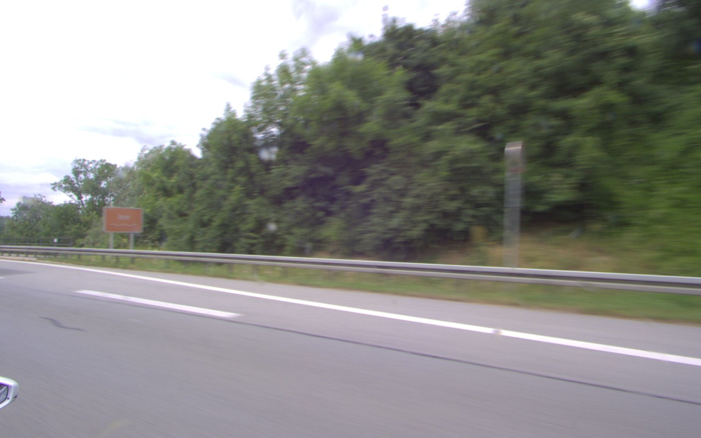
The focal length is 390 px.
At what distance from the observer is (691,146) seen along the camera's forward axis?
11.3 meters

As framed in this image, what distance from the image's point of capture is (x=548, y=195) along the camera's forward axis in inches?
496

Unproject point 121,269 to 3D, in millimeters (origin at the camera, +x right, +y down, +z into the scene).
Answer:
(-9879, 2108, 17028)

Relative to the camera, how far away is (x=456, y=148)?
1331cm

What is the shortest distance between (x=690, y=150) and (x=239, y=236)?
689 inches

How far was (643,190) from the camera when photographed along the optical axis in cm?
1162

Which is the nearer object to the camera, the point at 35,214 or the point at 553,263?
the point at 553,263

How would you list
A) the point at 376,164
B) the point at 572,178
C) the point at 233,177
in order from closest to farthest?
the point at 572,178
the point at 376,164
the point at 233,177

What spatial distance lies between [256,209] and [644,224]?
14162 millimetres

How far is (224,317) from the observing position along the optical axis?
728 cm

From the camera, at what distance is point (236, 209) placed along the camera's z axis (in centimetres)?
1942

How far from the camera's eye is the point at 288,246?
16.5m

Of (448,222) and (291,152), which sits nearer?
(448,222)

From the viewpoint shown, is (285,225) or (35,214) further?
(35,214)

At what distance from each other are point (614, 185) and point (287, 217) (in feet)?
41.7

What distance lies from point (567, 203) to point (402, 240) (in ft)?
17.6

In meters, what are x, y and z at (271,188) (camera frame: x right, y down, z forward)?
(-3.69, -1.35, 18.43)

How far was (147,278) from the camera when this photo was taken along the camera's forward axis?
13.6m

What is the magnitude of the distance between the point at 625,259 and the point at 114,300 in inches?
522

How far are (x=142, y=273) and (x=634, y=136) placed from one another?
1847 cm

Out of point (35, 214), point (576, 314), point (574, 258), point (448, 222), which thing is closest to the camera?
point (576, 314)

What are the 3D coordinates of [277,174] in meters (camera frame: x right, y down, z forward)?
(-3.29, -1.94, 17.71)

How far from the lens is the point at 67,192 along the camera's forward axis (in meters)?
70.4
